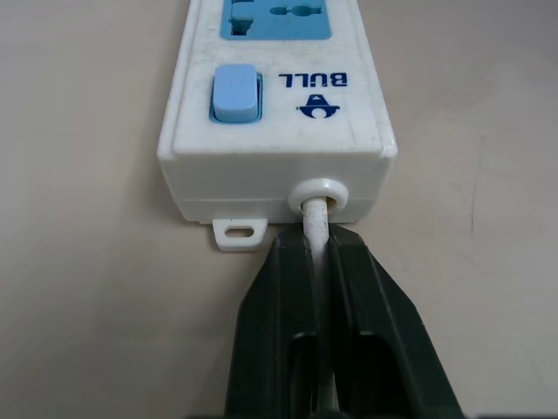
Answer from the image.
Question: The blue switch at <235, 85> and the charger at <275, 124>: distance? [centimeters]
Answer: Approximately 1.6 cm

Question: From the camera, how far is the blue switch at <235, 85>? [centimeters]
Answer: Approximately 9.3 cm

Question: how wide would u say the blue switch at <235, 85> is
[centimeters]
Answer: Approximately 1.2 cm

